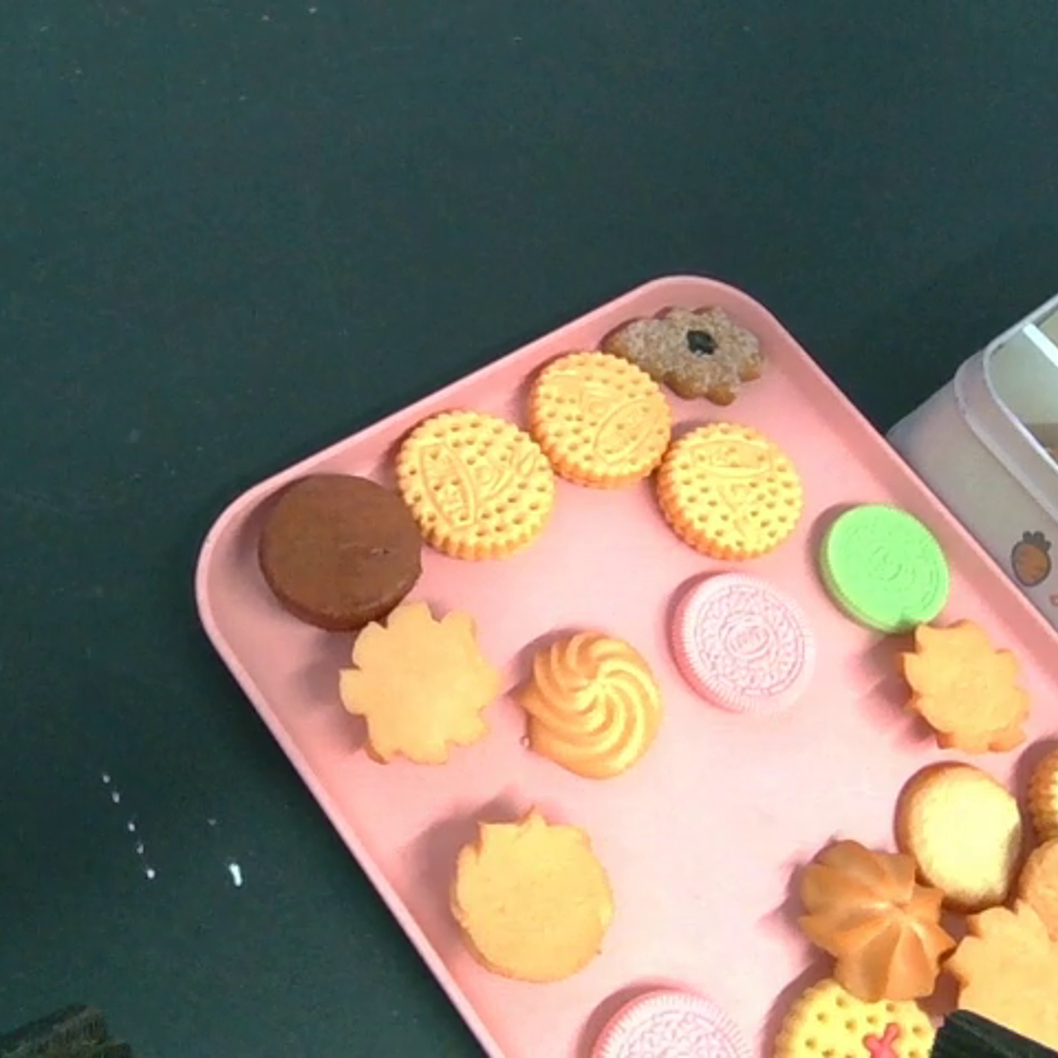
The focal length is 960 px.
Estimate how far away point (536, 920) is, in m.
0.233
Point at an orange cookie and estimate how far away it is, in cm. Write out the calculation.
Position in the image: (470, 461)
Opposite edges: (441, 412), (511, 552)
Size in pixels = sqrt((511 - 441)**2 + (552 - 412)**2) = 157 px
Physical size ~ 4.9 cm
Depth = focal length * physical size / size in pixels = 960 * 4.9 / 157 = 30.0 cm
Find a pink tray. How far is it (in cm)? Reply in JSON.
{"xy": [750, 787], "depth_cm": 27.5}
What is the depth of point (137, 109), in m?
0.334
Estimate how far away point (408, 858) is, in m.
0.247
